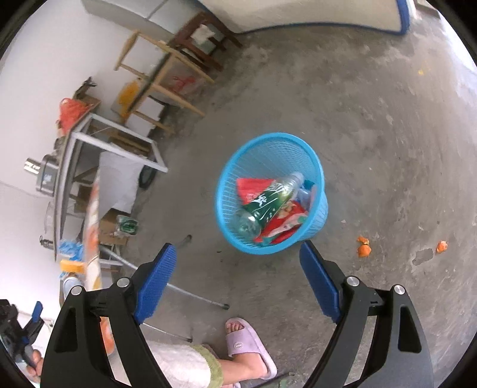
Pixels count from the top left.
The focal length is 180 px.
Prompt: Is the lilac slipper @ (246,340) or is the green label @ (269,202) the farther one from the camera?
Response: The lilac slipper.

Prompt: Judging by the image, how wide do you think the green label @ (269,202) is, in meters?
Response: About 0.052 meters.

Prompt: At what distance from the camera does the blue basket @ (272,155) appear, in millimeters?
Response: About 415 millimeters.

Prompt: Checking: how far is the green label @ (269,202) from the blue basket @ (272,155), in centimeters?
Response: About 11.4 centimeters.

